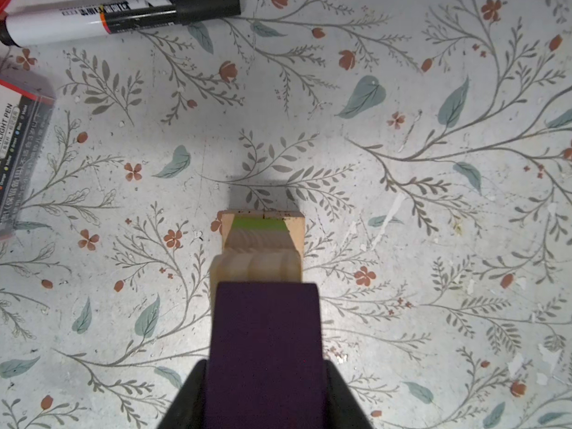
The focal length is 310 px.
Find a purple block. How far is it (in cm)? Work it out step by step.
Pixel: (265, 376)
Edge pixels: (205, 379), (325, 382)
Size in pixels = √((325 - 205)² + (382 - 379)²) = 120 px
Physical size ≈ 2.9 cm
Distance from the camera = focal length × physical size / size in pixels = 310 × 2.9 / 120 = 7.5 cm
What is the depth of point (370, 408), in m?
0.23
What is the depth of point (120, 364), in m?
0.23
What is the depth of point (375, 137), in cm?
20.8
